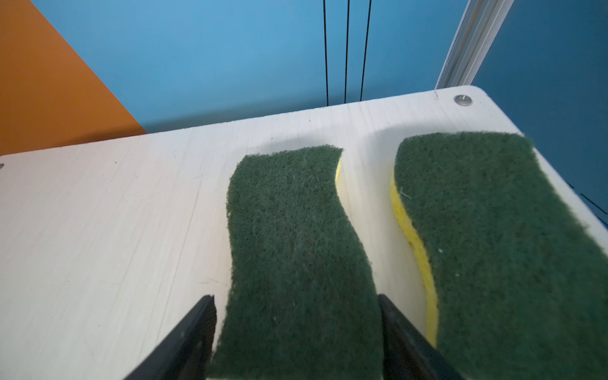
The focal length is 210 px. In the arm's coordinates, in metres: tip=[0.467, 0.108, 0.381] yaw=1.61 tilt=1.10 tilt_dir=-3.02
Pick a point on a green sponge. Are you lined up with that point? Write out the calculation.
Green sponge: at (302, 329)
Where the gripper would land, going straight down: (294, 306)
Error right in the image ≈ 0.005 m
Error up in the image ≈ -0.009 m
Image right, in the arm's axes = (cos(yaw), sin(yaw)) = (cos(1.61), sin(1.61)) = (-0.039, 0.999)
Image up, in the arm's axes = (-sin(yaw), cos(yaw)) = (-0.999, -0.039)
Move = error right × image right + error up × image up = 0.005 × (-0.039, 0.999) + (-0.009) × (-0.999, -0.039) = (0.009, 0.005) m
New position = tip + move = (0.467, 0.108) + (0.009, 0.005) = (0.476, 0.113) m
Length of the move = √(0.009² + 0.005²) = 0.010 m
Lined up (within 0.02 m)? 0.010 < 0.02, so yes
